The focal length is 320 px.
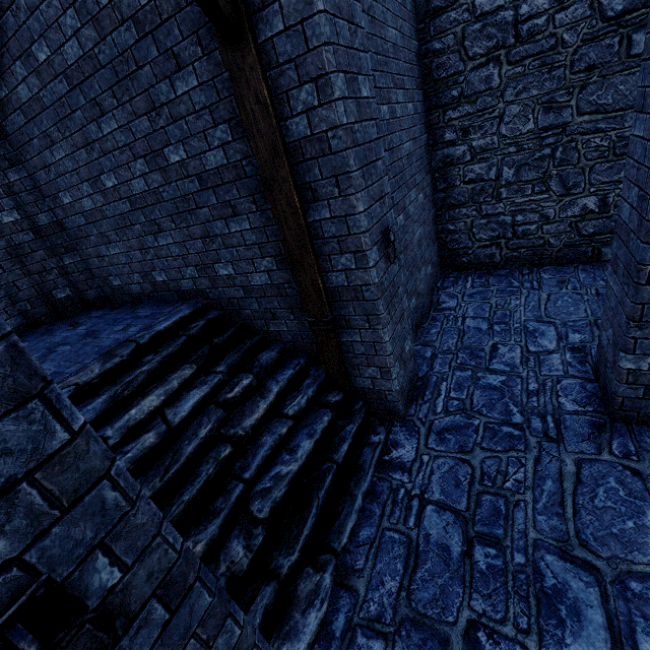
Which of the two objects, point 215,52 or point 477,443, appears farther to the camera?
point 477,443

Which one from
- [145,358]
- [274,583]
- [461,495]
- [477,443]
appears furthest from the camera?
[145,358]

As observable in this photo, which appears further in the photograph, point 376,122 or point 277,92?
point 376,122

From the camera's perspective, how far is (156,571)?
1328 millimetres

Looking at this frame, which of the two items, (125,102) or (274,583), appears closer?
(274,583)

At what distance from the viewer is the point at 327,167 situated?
3.02 meters

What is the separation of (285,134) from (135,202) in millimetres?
2888

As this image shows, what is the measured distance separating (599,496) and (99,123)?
7.02m

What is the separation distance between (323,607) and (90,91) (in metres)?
6.12

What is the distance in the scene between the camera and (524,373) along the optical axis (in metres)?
4.62

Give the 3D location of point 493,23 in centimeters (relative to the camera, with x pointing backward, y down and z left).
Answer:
(-561, -520, -290)

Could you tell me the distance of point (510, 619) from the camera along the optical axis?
2.48 metres

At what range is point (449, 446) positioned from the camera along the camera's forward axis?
3912 mm

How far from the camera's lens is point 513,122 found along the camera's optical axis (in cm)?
617

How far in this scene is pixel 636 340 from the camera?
3123mm

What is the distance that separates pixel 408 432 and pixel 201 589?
3201 mm

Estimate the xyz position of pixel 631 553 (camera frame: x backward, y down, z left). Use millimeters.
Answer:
(-2637, 1850, -2484)

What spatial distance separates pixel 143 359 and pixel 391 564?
3677 mm

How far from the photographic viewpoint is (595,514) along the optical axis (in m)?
2.93

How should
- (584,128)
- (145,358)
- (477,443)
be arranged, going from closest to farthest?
1. (477,443)
2. (145,358)
3. (584,128)

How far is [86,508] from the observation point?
1.11 metres

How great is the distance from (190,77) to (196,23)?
0.45 metres

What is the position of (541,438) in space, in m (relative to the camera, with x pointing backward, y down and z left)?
(-3.70, 1.29, -2.47)
